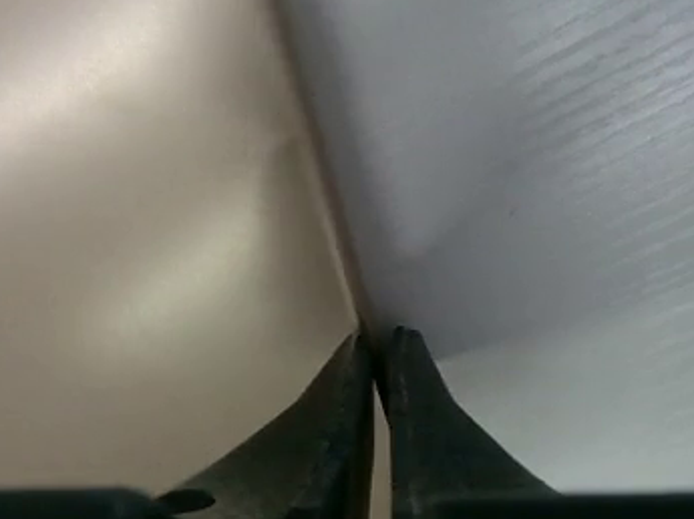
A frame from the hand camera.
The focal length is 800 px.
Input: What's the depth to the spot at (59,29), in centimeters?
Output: I'd say 13.2 centimeters.
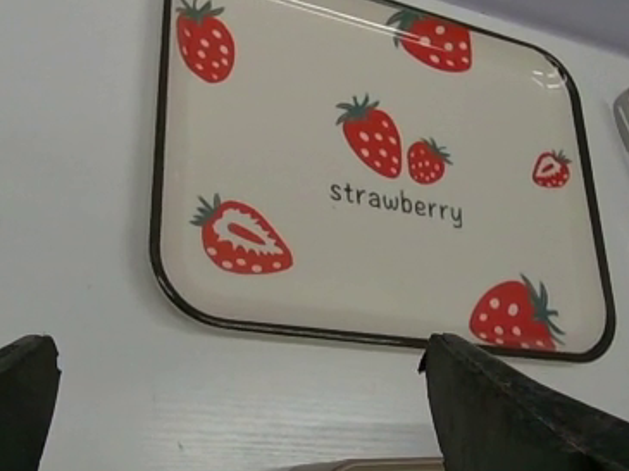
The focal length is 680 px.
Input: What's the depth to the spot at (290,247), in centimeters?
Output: I'd say 42.5 centimeters.
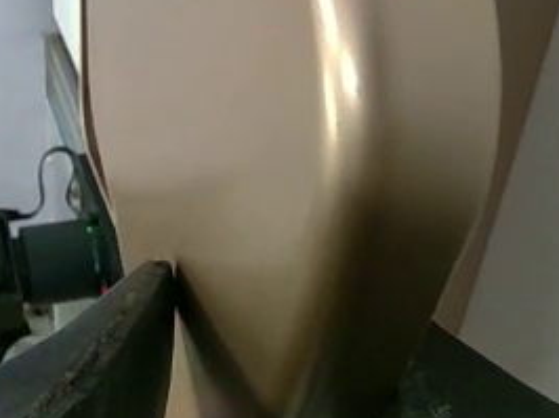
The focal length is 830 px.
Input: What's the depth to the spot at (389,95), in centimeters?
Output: I'd say 7.4 centimeters.
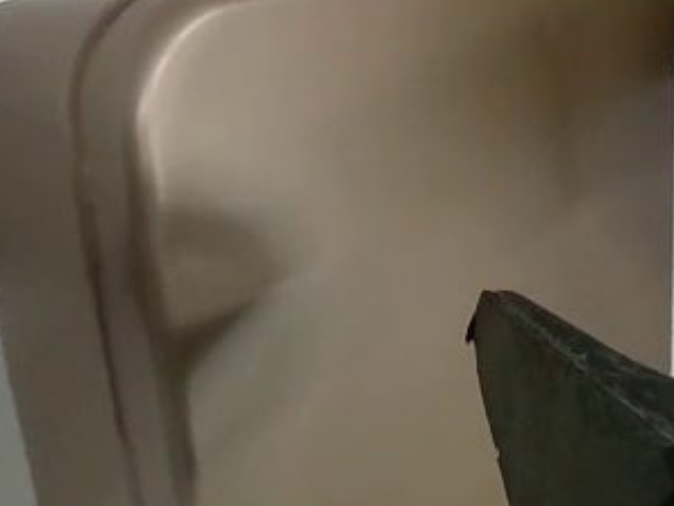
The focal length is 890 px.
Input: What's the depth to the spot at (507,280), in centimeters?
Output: I'd say 21.1 centimeters.
